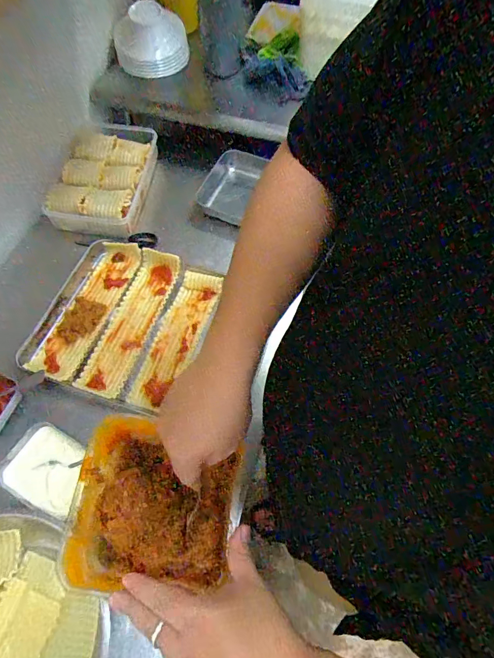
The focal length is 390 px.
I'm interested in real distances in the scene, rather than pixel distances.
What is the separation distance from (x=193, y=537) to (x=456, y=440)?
30.6 cm

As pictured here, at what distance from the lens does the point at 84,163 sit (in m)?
0.79

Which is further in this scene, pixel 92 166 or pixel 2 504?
pixel 92 166

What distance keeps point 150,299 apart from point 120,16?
0.55 meters

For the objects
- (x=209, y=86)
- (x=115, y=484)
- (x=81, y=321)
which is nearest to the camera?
(x=115, y=484)

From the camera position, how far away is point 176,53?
864 mm

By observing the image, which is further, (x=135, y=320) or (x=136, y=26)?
(x=136, y=26)

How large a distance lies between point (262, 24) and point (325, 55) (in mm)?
200

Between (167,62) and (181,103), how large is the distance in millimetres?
109

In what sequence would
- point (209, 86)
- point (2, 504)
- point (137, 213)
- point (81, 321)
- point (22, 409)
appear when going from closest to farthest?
1. point (2, 504)
2. point (22, 409)
3. point (81, 321)
4. point (137, 213)
5. point (209, 86)

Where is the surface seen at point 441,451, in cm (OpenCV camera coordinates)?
(18.9, 12.0, 38.5)

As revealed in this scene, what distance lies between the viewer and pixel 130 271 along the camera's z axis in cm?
74.5

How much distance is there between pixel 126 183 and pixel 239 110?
1.317 feet

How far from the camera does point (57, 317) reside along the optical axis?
26.98 inches

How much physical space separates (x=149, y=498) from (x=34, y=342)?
1.209ft

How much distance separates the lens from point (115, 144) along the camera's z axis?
840mm

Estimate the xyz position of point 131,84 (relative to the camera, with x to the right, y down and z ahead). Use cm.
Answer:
(-25.3, -53.3, 82.5)

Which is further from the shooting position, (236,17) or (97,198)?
(236,17)

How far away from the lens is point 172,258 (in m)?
0.74

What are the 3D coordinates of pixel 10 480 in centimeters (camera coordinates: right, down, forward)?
(-33.6, 21.5, 53.9)

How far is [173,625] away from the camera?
32.7cm

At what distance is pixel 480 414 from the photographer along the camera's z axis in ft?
1.24

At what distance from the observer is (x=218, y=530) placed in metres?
0.45
